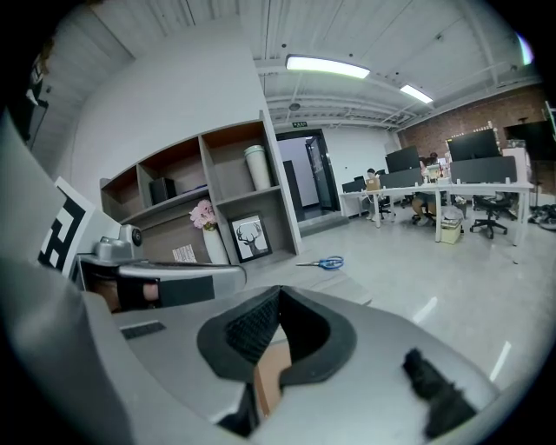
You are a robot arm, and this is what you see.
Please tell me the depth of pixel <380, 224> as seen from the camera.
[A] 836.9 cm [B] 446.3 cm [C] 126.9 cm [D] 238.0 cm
[D] 238.0 cm
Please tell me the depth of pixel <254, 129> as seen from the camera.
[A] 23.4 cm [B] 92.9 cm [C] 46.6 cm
[C] 46.6 cm
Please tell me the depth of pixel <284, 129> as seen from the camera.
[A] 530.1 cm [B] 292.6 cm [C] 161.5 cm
[B] 292.6 cm
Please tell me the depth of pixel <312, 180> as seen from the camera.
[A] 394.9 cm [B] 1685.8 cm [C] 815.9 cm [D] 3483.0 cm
[A] 394.9 cm
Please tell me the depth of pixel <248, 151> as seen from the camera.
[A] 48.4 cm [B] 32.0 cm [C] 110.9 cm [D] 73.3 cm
[A] 48.4 cm
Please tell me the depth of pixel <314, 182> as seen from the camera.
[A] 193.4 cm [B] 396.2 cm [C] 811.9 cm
[B] 396.2 cm
